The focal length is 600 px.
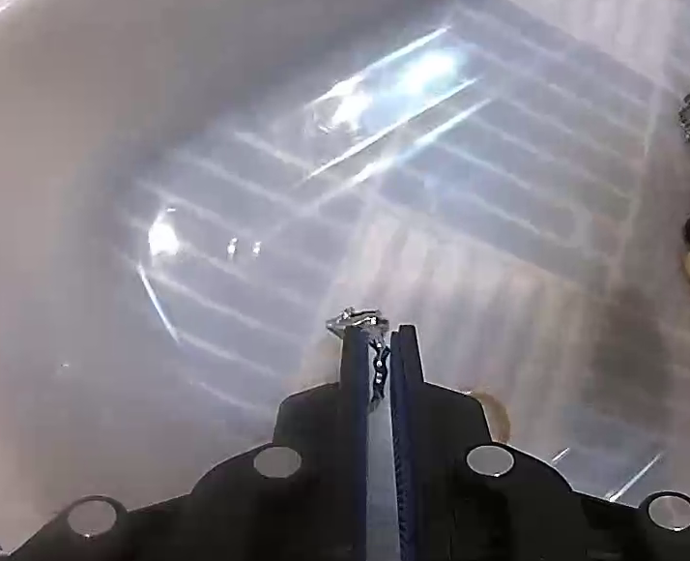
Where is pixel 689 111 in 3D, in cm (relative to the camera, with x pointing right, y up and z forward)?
(11.1, 5.1, 16.3)

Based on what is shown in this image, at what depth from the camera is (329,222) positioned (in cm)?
15.5

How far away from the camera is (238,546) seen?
0.066 m

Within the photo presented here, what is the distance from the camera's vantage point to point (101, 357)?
134 mm

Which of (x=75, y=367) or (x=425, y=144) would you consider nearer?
(x=75, y=367)

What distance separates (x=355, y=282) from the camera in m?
0.155

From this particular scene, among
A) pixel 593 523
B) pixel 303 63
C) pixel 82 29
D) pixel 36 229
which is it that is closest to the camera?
pixel 593 523

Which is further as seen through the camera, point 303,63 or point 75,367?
point 303,63

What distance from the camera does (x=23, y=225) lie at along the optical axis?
0.113 metres

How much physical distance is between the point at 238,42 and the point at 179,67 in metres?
0.015

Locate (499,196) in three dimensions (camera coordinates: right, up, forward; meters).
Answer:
(0.043, 0.023, 0.159)

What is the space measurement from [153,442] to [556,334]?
11.0 cm

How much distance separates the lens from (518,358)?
0.158 m

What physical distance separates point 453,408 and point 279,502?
0.114 feet

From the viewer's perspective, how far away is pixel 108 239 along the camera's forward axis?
0.146m

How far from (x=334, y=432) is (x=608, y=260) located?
10.9 centimetres

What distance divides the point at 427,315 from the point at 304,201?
0.044 metres

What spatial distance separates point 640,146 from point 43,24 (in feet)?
0.538

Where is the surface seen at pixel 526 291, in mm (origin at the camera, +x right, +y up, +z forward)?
(50, -4, 159)

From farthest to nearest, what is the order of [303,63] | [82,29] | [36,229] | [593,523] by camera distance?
[303,63]
[36,229]
[82,29]
[593,523]

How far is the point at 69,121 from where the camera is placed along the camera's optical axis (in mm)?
112

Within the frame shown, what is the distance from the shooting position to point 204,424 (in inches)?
5.91

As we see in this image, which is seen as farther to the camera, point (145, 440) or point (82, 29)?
point (145, 440)
